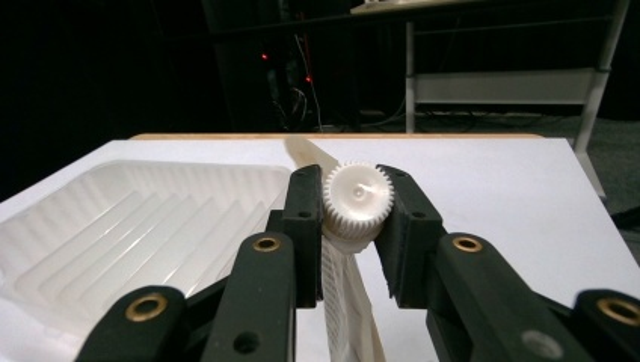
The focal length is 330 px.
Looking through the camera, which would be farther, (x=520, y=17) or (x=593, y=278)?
(x=520, y=17)

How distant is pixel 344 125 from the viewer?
72.98 inches

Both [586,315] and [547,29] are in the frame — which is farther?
[547,29]

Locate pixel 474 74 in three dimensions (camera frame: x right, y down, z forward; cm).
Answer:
(70.6, -48.3, 148.4)

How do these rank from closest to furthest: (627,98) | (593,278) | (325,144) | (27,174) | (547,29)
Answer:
(593,278) < (325,144) < (27,174) < (547,29) < (627,98)

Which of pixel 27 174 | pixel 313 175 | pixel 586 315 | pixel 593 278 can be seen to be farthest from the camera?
pixel 27 174

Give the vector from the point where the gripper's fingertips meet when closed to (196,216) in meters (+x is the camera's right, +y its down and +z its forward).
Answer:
(-0.123, 0.027, 0.192)

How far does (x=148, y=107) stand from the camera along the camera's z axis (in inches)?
54.68

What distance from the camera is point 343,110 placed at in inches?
71.27

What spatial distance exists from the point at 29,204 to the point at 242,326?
0.620m

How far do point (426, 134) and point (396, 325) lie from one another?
0.315 metres

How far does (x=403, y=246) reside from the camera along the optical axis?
0.079 m

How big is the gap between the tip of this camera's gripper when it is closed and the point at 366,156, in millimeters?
341

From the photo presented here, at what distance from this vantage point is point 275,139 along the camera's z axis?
0.545 m

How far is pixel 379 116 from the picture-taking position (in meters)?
2.058

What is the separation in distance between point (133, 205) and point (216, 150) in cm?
23.0

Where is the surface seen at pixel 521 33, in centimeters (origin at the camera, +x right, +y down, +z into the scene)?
(89.9, -65.4, 144.8)

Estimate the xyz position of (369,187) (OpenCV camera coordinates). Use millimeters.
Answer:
(14, 2, 93)

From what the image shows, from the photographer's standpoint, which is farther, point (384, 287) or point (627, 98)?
point (627, 98)

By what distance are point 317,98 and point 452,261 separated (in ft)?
6.650

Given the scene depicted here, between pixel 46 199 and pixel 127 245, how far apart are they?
0.281 feet

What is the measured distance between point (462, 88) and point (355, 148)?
1292mm

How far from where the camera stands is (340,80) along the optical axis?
1717 mm

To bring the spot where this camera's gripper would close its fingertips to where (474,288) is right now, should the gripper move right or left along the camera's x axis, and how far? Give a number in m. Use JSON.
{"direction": "right", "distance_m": 0.018}

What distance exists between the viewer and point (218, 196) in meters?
0.305

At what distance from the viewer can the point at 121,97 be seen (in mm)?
1303

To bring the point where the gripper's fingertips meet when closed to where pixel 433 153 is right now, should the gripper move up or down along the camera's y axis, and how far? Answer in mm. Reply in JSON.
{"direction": "up", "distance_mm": 42}
